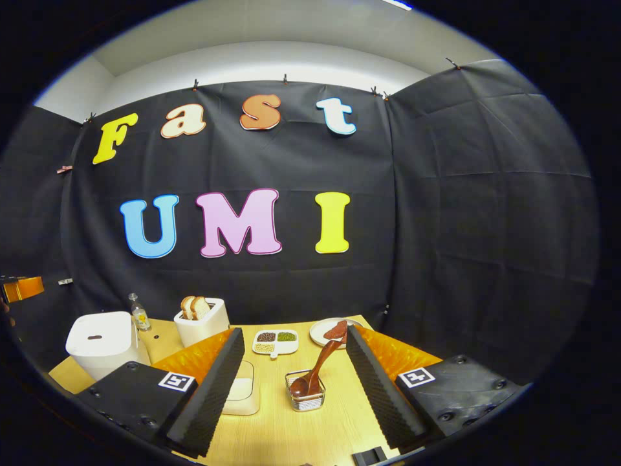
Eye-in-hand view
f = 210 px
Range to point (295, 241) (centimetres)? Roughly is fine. About 90 centimetres.
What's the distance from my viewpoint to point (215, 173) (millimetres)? It's 801 millimetres away.
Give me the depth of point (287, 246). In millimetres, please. That's 895 millimetres.
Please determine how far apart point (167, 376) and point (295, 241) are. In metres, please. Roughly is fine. The distance is about 0.85 metres.
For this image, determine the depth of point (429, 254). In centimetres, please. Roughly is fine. Its depth is about 83 centimetres.
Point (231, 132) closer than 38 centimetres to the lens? no
